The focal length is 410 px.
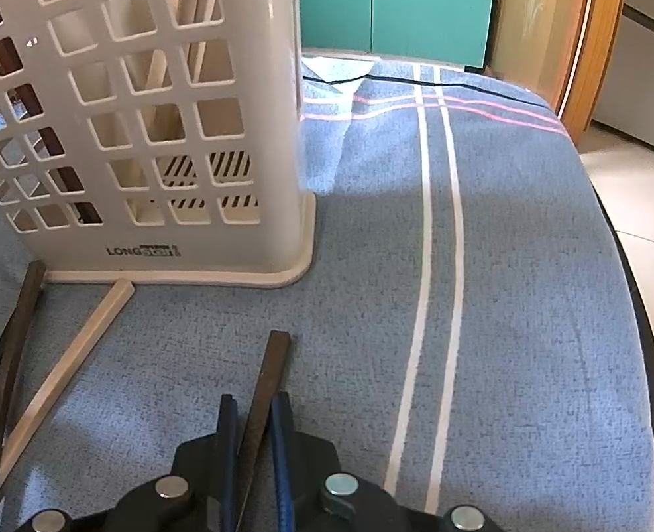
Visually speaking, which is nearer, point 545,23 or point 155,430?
point 155,430

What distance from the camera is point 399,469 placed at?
11.0 centimetres

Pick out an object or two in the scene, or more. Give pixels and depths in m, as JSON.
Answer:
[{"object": "blue-clothed counter", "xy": [529, 305], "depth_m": 0.142}]

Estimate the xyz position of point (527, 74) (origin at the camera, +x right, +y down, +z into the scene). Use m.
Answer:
(0.587, -0.545, 0.973)

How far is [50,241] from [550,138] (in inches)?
10.42

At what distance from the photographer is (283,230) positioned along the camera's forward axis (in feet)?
0.467

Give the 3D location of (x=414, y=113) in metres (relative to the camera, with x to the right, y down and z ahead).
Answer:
(0.052, -0.086, 0.218)

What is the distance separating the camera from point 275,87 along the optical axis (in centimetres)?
10.2

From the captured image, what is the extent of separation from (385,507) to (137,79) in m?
0.120

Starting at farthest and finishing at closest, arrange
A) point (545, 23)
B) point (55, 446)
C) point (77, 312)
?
point (545, 23), point (77, 312), point (55, 446)

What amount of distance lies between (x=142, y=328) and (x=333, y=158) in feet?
0.406

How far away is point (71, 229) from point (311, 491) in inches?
5.20

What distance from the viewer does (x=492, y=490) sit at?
10.3cm

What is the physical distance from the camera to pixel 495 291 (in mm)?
147

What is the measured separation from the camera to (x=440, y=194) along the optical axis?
179 millimetres

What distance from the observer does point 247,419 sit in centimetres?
11.9

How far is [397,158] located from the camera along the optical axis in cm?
19.7

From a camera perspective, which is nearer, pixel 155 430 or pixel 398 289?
pixel 155 430
